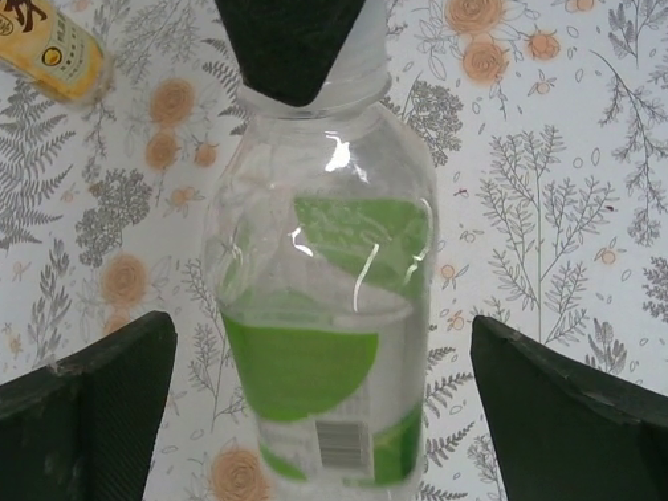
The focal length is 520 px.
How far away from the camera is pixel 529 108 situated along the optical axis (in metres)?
0.348

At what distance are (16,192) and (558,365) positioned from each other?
464 mm

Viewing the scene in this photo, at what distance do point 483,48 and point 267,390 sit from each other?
12.19 inches

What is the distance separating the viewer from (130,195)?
408mm

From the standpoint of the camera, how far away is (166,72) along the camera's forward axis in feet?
1.372

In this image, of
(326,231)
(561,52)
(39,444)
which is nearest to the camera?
(39,444)

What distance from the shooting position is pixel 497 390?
0.127m

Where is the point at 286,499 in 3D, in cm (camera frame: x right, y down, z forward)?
(-3.2, 16.7, 34.4)

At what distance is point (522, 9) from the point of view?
36.0 centimetres

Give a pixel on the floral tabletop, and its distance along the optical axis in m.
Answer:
(559, 139), 0.341 m

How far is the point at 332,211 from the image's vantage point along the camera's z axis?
0.108 m

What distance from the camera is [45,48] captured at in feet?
1.191

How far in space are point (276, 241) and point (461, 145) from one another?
0.272m

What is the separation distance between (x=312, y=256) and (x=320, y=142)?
2.4cm

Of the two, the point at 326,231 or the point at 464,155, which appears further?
the point at 464,155

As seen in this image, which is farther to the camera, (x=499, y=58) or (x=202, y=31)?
(x=202, y=31)

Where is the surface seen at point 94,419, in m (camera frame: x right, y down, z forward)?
(-0.045, 0.032, 0.094)

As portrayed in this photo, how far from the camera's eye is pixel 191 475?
0.361 metres
